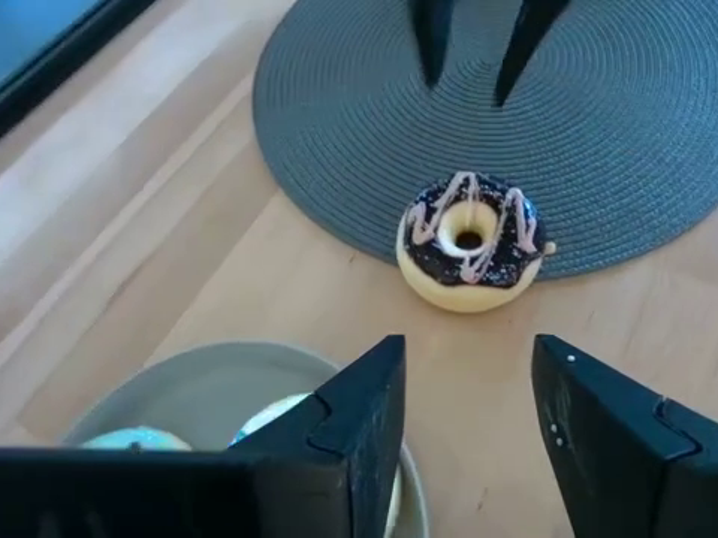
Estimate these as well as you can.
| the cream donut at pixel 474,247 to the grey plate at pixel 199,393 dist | 176mm |
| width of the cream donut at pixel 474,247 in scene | 81mm |
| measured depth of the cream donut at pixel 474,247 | 271mm |
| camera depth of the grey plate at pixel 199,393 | 273mm |
